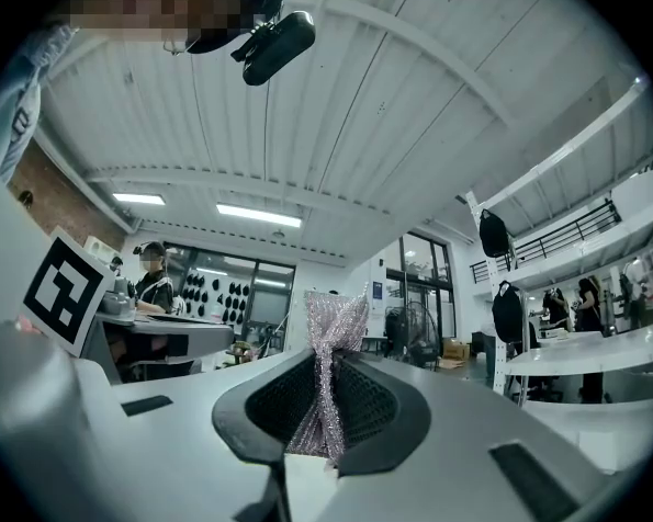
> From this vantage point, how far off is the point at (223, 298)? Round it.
316 cm
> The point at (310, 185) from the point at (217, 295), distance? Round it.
292 cm
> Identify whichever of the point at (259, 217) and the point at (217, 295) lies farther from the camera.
the point at (217, 295)
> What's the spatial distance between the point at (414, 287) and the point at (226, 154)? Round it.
534 cm
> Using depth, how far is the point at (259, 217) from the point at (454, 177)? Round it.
245 cm
